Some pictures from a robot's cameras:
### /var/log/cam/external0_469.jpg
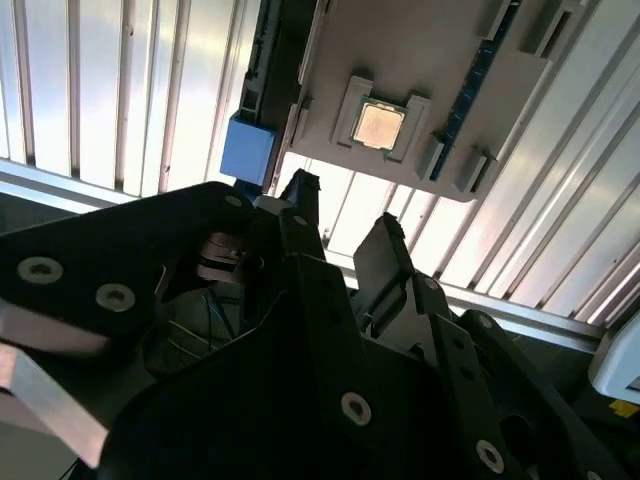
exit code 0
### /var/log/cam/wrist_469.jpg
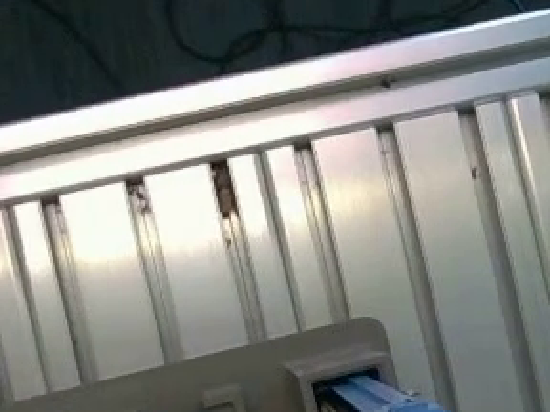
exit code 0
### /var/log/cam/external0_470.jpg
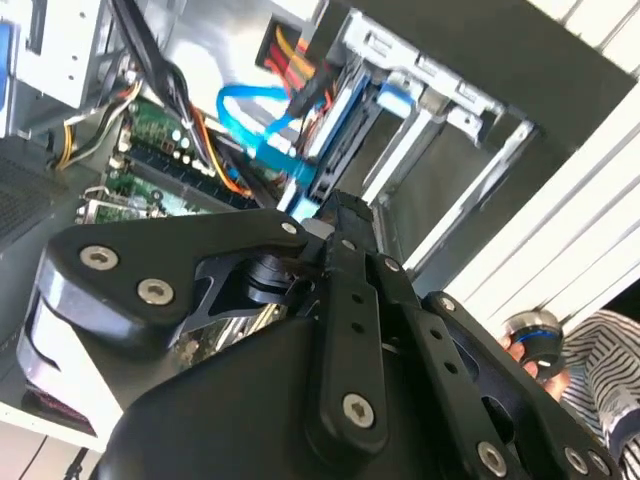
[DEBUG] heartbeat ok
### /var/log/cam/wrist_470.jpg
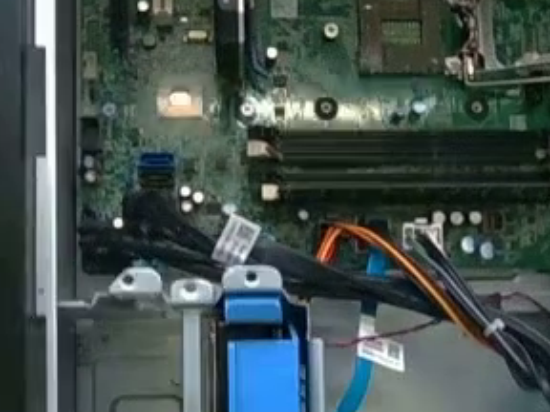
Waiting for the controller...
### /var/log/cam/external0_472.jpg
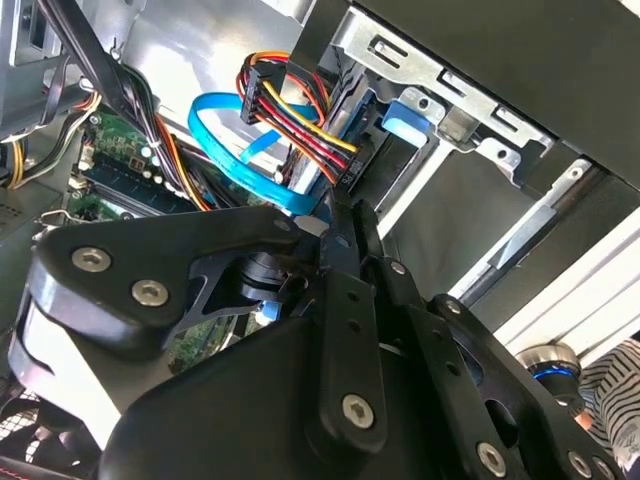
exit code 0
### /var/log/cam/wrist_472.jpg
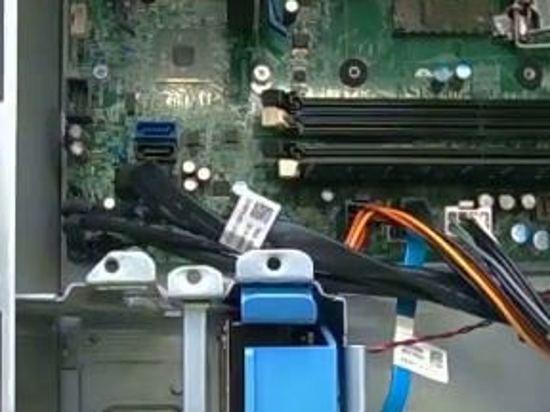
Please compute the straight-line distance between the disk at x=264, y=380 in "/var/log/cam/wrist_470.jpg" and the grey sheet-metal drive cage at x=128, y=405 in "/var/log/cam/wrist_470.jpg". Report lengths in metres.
0.167
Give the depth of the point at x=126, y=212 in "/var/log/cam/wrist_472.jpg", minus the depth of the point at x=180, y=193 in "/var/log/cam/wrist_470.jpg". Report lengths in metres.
-0.074
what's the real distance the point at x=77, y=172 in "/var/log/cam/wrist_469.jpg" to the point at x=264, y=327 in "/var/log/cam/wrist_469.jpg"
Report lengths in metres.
0.111
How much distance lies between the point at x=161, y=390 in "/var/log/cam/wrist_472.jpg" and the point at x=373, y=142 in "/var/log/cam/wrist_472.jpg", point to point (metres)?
0.136
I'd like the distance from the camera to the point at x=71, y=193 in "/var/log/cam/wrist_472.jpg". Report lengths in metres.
0.306
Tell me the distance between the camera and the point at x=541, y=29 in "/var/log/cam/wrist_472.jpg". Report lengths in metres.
0.327
